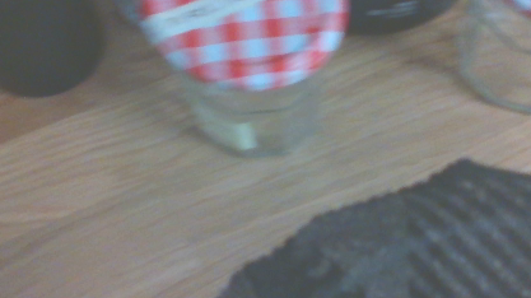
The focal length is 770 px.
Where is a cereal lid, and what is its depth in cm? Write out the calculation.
Position in the image: (246, 7)
Edge pixels: (141, 2), (346, 2)
Size in pixels = 346 - 141 = 205 px
Physical size: about 7.9 cm
Distance from the camera = focal length * physical size / size in pixels = 770 * 7.9 / 205 = 29.7 cm
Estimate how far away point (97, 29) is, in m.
0.42
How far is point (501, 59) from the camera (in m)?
0.36
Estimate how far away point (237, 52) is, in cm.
29.0
